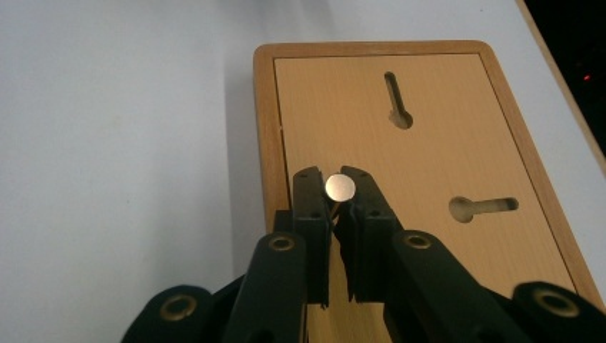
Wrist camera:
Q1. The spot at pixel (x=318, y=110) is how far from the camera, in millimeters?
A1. 120 millimeters

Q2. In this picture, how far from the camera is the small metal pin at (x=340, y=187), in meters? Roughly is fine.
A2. 0.08 meters

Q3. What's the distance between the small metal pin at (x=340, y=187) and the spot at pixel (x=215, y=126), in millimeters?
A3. 76 millimeters

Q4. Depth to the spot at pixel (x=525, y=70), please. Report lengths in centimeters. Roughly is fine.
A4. 32 centimeters

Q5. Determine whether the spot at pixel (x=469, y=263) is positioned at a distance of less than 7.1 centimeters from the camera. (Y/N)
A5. N

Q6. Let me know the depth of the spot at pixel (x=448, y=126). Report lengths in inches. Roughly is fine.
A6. 5 inches

